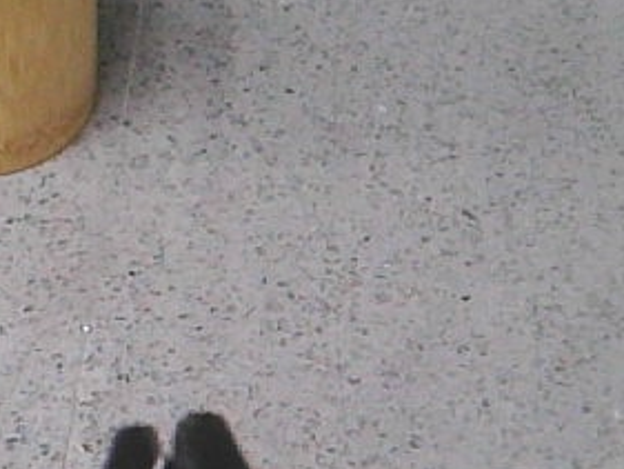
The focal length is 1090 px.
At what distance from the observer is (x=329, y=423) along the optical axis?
33.2 centimetres

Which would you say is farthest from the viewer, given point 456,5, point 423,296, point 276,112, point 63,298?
point 456,5

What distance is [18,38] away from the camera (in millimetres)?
309

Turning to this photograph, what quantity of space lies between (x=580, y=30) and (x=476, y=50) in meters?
0.044

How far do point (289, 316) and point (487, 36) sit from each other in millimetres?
152

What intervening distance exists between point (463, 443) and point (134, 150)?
14.5 centimetres

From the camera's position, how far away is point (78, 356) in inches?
12.96

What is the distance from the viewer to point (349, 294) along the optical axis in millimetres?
358

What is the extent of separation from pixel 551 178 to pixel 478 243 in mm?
41

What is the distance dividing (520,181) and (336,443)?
0.404ft

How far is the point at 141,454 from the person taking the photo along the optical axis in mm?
103

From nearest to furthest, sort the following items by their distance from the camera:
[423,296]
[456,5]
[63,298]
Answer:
[63,298] → [423,296] → [456,5]

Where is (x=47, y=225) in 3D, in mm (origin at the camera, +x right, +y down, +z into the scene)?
(-87, -3, 353)

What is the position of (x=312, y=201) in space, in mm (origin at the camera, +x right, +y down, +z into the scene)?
(0, -11, 376)

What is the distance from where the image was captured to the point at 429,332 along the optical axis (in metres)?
0.355

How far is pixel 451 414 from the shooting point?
0.340 metres

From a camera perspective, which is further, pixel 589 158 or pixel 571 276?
pixel 589 158

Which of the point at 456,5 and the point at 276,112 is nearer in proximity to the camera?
the point at 276,112

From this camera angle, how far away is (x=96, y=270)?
13.65 inches

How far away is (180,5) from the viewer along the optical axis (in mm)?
419

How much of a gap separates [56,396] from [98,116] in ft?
0.359

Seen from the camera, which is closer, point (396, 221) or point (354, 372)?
point (354, 372)

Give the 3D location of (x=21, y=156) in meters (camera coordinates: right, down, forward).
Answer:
(-0.097, -0.026, 0.356)
